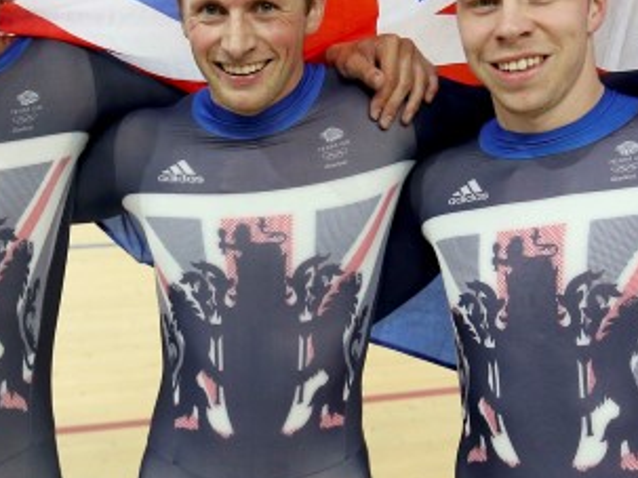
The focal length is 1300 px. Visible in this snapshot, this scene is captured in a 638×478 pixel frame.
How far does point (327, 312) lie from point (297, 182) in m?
0.26

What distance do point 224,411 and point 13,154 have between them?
661mm

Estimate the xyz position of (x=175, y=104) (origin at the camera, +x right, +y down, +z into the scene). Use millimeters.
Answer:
(-307, -289, 2787)

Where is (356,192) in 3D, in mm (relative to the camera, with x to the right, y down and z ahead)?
(75, -92, 2587)

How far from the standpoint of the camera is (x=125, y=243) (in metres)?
3.16

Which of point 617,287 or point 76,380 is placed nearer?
point 617,287

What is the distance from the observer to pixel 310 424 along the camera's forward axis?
257 centimetres

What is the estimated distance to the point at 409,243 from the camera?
2.70 meters

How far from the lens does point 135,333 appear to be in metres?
6.06

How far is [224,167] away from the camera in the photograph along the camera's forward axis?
8.50ft

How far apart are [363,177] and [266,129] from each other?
218 millimetres

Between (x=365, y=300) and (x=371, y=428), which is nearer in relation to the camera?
(x=365, y=300)

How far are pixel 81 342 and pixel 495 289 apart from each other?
380 cm

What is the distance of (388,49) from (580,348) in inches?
29.5

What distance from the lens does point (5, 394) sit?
258 cm

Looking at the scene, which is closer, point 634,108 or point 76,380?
point 634,108

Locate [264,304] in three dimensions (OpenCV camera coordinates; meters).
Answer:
(-0.11, 0.13, 2.55)

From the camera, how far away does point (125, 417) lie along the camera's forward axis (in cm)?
519

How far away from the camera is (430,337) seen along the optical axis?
3250 millimetres

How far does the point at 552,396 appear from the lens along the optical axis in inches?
94.5

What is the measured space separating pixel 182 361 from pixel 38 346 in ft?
0.99
